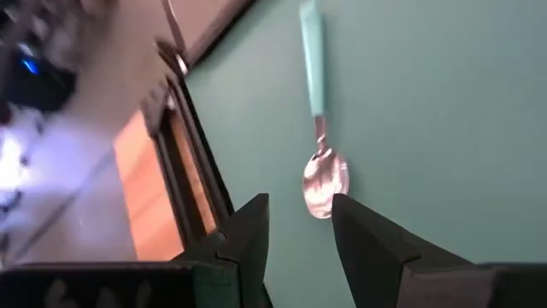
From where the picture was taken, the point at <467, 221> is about 0.178m away.
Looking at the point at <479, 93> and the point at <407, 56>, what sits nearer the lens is the point at <479, 93>.
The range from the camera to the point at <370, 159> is 0.218m.
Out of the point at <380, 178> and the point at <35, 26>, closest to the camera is the point at <380, 178>.
